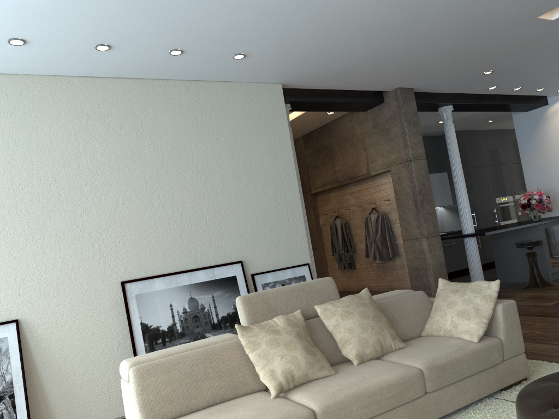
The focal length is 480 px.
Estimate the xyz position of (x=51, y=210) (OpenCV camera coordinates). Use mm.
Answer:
(-1905, 7, 4047)

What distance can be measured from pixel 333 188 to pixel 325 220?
23.8 inches

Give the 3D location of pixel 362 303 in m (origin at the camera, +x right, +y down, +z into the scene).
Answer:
(0.58, 0.66, 3.42)

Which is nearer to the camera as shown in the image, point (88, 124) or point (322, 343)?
point (322, 343)

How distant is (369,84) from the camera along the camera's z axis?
5.94 m

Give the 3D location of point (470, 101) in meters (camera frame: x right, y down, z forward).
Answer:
(2.93, -1.67, 7.44)

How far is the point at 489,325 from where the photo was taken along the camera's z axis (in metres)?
3.41

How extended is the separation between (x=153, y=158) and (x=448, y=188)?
7.62 m

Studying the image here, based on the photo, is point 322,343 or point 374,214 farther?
point 374,214

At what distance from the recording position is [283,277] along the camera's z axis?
5.01 metres

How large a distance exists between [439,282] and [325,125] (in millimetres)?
4379

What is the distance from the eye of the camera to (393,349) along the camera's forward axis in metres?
3.32

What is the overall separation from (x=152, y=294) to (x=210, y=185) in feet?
3.91

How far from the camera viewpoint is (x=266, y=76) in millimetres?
5075

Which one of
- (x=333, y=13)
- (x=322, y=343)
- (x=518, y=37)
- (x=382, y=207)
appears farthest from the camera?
(x=382, y=207)

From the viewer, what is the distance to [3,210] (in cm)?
387

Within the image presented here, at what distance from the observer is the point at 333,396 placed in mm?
2640

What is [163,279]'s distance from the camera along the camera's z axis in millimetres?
4405

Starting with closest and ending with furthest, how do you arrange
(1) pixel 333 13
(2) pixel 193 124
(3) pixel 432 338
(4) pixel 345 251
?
1. (3) pixel 432 338
2. (1) pixel 333 13
3. (2) pixel 193 124
4. (4) pixel 345 251

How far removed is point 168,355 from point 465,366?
73.3 inches

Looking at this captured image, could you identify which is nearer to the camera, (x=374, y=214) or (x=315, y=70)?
(x=315, y=70)

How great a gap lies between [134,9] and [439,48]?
10.6 feet

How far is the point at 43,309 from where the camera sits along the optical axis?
392 centimetres
